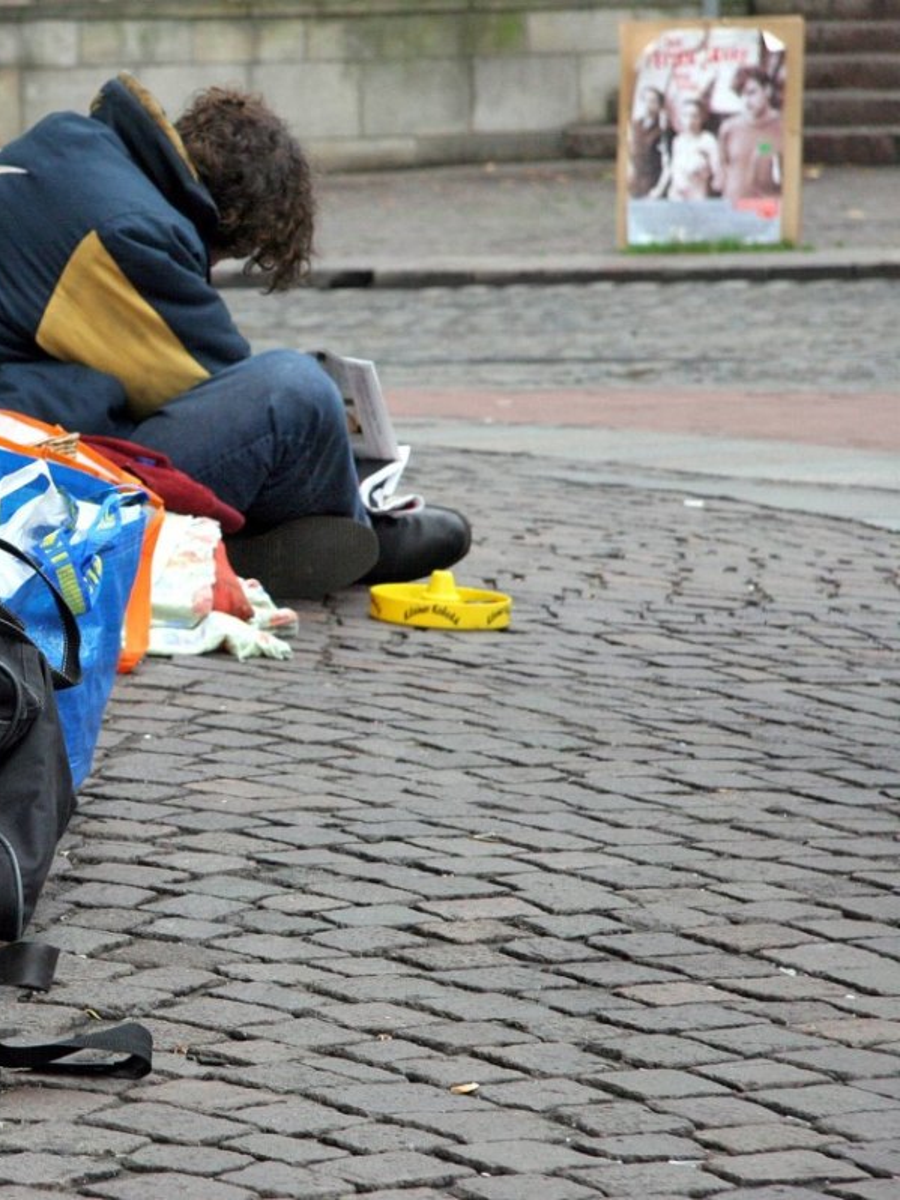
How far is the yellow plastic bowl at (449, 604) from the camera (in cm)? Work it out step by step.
Endpoints: (369, 597), (512, 603)
Physical size ≈ 36.0 cm
Size in the image = √((512 − 369)² + (603 − 597)²) = 143 px
Focal length ≈ 4850 px
Distance = focal length × physical size ÷ size in the image = 4850 × 36.0 ÷ 143 = 1221.0 cm
